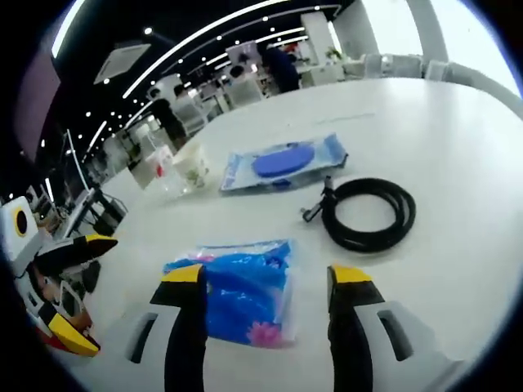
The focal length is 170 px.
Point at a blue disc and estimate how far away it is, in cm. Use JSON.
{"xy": [283, 162], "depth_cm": 27.9}
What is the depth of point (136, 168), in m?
3.880
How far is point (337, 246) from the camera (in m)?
0.152
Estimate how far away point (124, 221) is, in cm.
39.3
